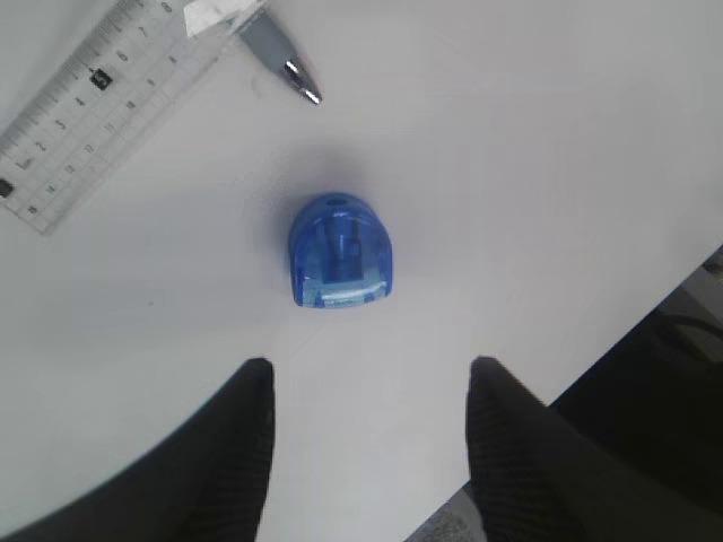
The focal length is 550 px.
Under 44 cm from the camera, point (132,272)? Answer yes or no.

Yes.

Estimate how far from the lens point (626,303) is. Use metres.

0.241 m.

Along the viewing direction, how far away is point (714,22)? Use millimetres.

201 mm.

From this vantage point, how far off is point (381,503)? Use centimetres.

25.8 cm.

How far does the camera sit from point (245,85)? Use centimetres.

18.1 cm.

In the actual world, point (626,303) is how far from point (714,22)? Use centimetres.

11.3 cm.

